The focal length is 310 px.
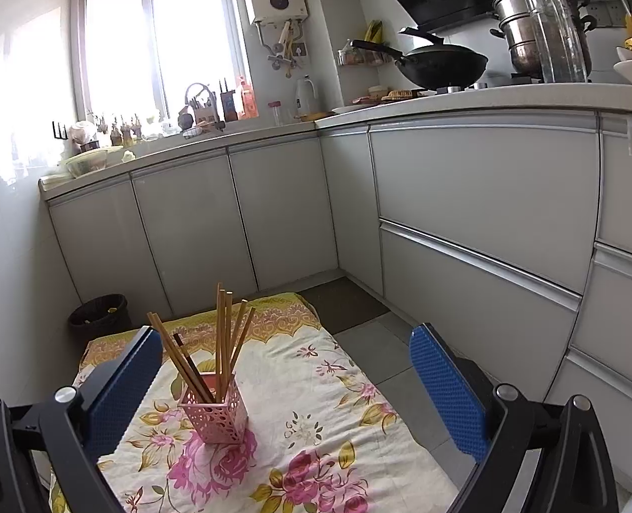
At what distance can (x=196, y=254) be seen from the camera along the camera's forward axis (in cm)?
121.3

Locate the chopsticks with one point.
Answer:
(220,342)

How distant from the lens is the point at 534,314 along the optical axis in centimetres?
54.1

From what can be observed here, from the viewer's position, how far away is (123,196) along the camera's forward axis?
1023 mm

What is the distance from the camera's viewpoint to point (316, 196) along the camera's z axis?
1356 millimetres

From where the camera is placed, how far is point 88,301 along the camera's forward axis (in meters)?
1.06

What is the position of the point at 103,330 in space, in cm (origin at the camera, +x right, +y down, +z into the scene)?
(-71.5, 26.4, 85.0)

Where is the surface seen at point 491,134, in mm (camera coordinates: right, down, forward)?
(370, -246, 532)

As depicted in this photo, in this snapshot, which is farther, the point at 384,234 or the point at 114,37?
the point at 114,37

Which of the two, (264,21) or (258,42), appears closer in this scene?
(264,21)

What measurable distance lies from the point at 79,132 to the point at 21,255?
95.6cm

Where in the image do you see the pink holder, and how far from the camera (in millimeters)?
(215, 417), 387 millimeters

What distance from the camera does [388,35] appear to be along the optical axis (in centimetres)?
131.8

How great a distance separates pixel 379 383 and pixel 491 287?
0.45 m

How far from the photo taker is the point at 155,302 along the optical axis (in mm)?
1196

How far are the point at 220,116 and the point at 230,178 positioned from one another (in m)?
0.62

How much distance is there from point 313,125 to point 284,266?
2.079 ft

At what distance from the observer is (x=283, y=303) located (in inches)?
31.55

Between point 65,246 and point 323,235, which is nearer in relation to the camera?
point 65,246
